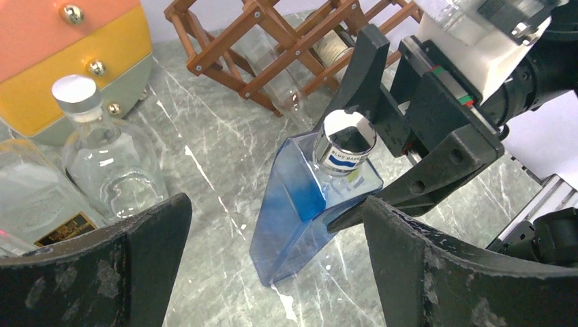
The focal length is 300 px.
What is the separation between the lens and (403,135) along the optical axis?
21.8cm

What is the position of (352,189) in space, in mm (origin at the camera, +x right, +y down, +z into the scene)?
(43, 16, 194)

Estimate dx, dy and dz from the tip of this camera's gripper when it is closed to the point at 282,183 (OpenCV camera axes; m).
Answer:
(0.002, -0.004, 0.075)

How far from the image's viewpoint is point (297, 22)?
2.513 feet

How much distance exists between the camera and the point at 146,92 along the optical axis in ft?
1.804

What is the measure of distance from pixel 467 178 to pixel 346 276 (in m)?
0.323

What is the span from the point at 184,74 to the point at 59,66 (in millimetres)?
264

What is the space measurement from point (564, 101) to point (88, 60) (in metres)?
0.838

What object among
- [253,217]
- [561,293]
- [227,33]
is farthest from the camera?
[253,217]

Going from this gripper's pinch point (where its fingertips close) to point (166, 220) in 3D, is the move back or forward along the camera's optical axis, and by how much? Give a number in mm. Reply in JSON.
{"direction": "back", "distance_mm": 31}

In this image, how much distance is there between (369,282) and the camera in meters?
0.443

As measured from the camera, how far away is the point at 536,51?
188mm

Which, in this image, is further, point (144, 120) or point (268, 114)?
point (268, 114)

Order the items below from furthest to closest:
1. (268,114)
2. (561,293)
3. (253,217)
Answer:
1. (268,114)
2. (253,217)
3. (561,293)

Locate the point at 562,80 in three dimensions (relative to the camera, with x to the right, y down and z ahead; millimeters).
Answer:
(182, -57, 194)

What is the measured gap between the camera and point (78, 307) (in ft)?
0.228

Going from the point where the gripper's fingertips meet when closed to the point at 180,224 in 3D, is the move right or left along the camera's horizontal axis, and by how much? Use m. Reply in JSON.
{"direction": "left", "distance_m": 0.043}

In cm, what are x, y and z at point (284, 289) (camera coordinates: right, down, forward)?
(-0.5, 17.5, 41.4)

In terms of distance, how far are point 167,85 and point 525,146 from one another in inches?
31.51

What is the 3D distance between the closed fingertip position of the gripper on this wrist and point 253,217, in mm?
323

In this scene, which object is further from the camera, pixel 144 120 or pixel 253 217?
pixel 144 120

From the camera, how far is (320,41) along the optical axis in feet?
1.940

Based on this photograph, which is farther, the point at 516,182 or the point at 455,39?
the point at 516,182

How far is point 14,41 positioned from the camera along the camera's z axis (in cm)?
29.6

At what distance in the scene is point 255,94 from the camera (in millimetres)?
505

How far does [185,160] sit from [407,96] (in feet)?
1.258

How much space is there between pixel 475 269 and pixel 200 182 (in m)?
0.452
